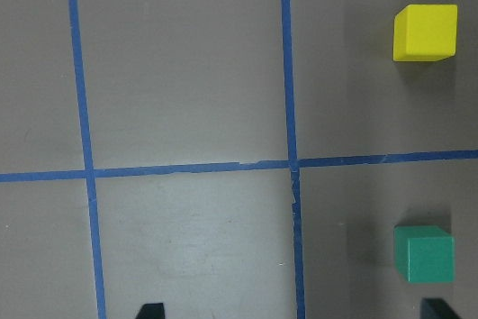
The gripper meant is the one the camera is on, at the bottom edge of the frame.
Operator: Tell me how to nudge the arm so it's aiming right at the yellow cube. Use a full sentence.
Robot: The horizontal and vertical correction to target the yellow cube is 15.5 centimetres right and 16.0 centimetres up.
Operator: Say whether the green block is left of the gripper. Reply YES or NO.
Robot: NO
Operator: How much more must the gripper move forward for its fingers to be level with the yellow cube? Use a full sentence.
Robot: For the fingertips to be even with the yellow cube, the arm must advance 27.9 centimetres.
